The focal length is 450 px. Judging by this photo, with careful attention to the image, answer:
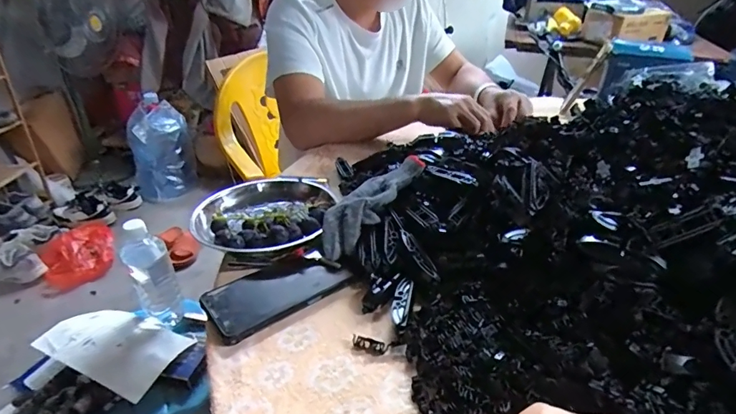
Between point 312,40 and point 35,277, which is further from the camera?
point 35,277

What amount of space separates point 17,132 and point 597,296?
8.592ft

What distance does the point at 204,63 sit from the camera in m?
2.686

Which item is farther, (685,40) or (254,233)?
(685,40)

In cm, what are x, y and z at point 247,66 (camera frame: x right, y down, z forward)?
(-40.4, -47.3, 151.0)

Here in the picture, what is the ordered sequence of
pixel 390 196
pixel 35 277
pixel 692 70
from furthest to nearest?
pixel 35 277 > pixel 692 70 > pixel 390 196

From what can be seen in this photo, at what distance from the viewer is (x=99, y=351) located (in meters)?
0.702

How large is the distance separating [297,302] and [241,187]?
24.6cm

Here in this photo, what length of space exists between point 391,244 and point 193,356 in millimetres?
446

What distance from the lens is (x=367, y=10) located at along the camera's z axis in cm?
100.8

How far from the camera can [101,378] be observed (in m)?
0.674

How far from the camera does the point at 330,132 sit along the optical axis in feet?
2.756

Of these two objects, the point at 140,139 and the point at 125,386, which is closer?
the point at 125,386

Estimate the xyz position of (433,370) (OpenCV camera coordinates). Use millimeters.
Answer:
(57, 141, 389)

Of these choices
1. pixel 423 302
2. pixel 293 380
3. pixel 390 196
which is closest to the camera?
pixel 293 380

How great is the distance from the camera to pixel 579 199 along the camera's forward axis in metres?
0.452

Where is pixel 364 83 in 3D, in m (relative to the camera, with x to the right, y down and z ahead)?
(-0.008, -0.300, 1.093)

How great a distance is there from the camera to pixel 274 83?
0.950 m

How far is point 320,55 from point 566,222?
0.700m

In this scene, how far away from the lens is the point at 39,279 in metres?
1.781

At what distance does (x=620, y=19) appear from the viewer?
1.956 m

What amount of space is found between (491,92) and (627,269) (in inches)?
23.83

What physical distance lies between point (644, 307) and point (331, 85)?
2.618 ft
